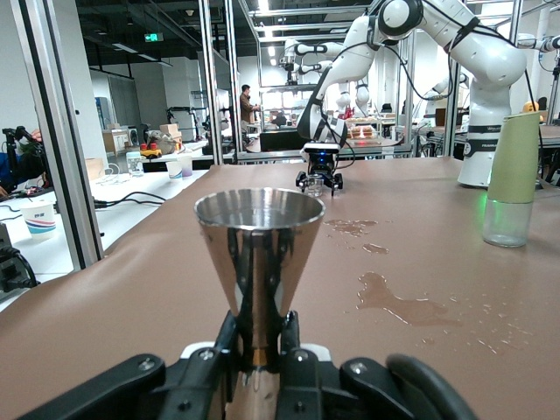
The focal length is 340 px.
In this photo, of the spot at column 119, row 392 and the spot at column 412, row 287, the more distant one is the spot at column 412, row 287.
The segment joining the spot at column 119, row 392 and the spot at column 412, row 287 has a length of 470 mm.
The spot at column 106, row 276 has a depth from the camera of 565 mm.
